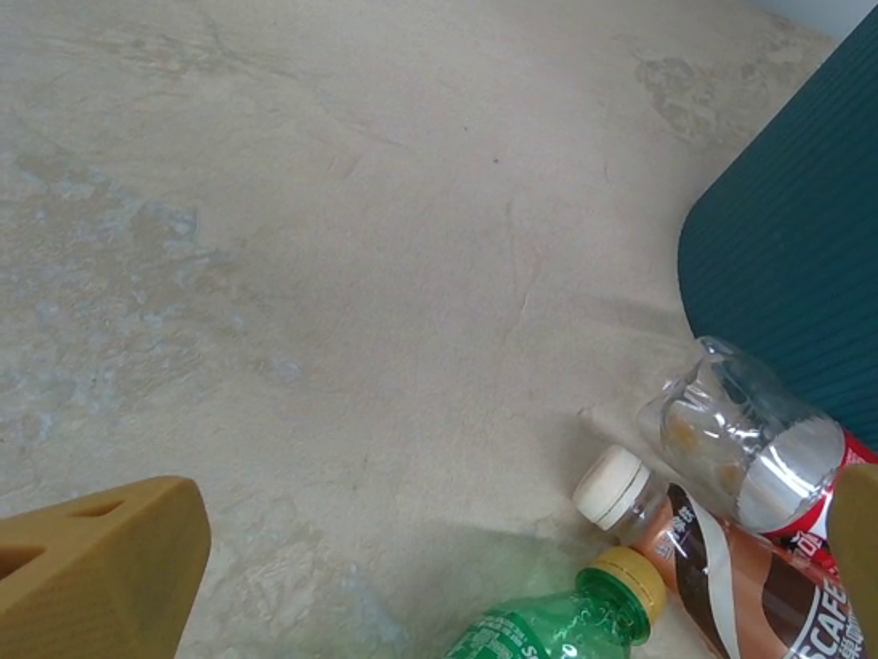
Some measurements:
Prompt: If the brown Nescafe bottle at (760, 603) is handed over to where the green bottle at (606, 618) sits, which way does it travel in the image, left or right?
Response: Left.

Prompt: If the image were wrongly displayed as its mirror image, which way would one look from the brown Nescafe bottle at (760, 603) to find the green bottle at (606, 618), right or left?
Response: Right.

